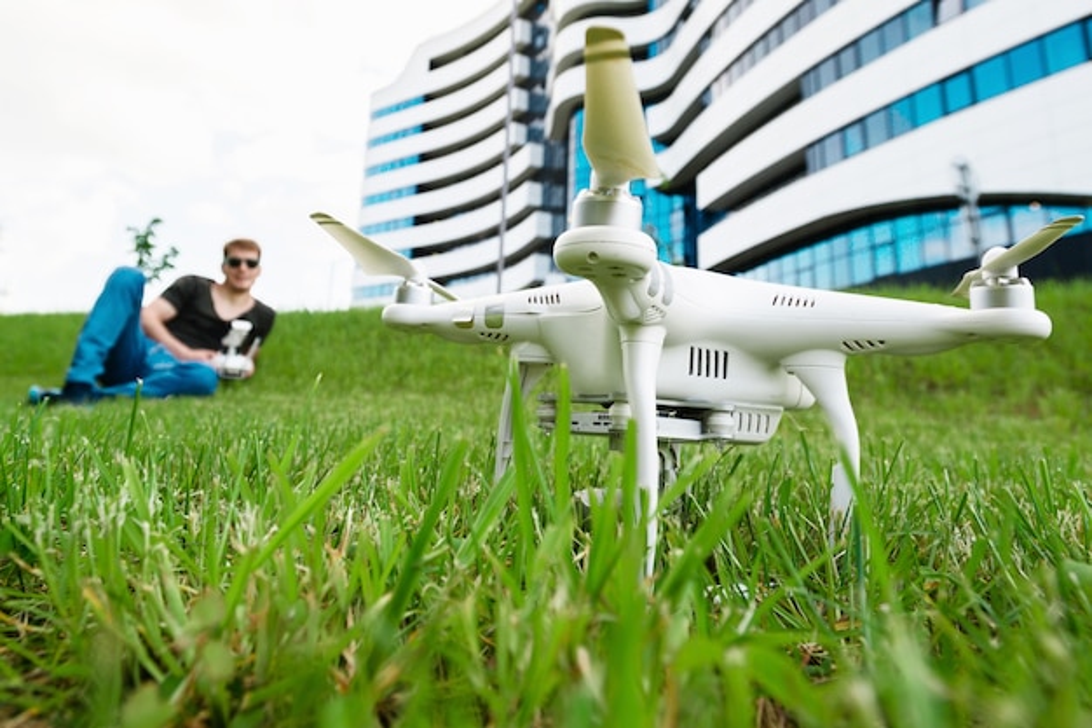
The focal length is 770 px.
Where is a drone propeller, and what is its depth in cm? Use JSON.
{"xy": [614, 112], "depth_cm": 44.3}
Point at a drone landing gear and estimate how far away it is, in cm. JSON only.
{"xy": [841, 426], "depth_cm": 55.4}
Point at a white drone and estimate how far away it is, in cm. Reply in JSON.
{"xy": [689, 316], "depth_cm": 53.7}
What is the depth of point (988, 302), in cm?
55.3
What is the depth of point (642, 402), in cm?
49.4
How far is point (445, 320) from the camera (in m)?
0.595
